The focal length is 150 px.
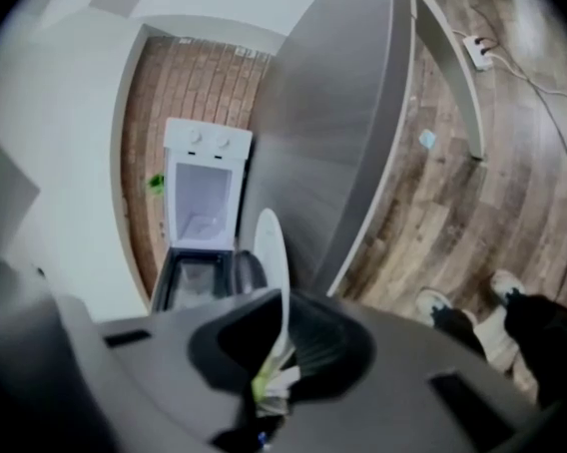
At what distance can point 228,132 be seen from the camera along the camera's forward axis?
355mm

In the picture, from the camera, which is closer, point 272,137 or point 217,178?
point 272,137

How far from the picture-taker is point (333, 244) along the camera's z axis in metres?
0.090

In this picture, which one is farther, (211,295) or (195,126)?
(211,295)

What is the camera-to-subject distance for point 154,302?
0.305 meters

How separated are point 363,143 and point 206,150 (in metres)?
0.426

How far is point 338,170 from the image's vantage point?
86 millimetres

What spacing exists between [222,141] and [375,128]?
1.324 feet

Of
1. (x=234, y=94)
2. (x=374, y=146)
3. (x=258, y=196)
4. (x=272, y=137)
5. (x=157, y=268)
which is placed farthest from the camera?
(x=157, y=268)

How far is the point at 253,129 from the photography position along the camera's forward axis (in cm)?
48.9

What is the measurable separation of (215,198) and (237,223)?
25.3cm

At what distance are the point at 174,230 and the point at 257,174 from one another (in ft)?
1.236

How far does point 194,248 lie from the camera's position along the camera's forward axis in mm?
499

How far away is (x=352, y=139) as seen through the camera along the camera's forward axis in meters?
0.074

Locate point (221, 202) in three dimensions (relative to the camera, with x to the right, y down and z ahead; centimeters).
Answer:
(-31.2, -12.0, 71.6)

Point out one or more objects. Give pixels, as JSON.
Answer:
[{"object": "plate", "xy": [271, 265]}]

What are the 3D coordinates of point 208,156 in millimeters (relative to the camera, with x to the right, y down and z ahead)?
(-226, -208, 396)

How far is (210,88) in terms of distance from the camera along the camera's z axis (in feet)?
1.781
